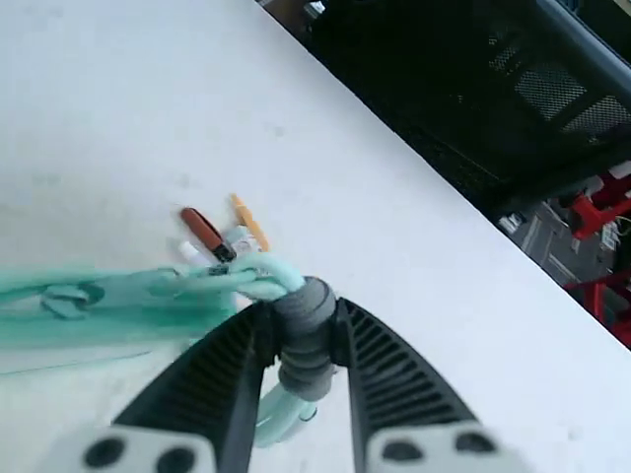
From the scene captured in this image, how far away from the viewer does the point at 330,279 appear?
38.2 centimetres

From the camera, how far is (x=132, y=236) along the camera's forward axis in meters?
0.33

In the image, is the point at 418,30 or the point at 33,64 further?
the point at 418,30

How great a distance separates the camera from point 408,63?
588 millimetres

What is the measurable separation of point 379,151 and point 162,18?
0.25m

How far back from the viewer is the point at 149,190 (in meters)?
0.35

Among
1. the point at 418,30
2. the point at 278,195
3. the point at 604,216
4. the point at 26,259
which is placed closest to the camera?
the point at 26,259

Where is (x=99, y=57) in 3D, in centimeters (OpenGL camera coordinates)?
(-19.3, 15.4, -38.2)

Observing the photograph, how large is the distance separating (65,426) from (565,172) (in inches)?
23.33

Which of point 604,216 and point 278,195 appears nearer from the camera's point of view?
point 278,195

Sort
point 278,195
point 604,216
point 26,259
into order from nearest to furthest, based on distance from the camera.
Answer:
point 26,259 → point 278,195 → point 604,216

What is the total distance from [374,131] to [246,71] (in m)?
0.15

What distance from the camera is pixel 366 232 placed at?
1.380ft

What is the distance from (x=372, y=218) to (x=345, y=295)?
0.09 meters

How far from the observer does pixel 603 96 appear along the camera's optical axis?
0.45 meters

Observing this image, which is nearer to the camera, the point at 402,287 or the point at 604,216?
the point at 402,287

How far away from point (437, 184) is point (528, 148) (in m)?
0.18

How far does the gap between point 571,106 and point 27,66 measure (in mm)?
527

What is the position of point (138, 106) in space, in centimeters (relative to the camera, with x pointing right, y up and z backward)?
(-15.7, 11.0, -37.7)

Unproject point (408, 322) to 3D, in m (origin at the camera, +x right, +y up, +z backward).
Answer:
(0.075, -0.077, -0.397)

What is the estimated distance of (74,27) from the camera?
1.262 feet

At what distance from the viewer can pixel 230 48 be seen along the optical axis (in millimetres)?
450

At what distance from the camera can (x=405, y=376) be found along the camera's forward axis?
99 mm
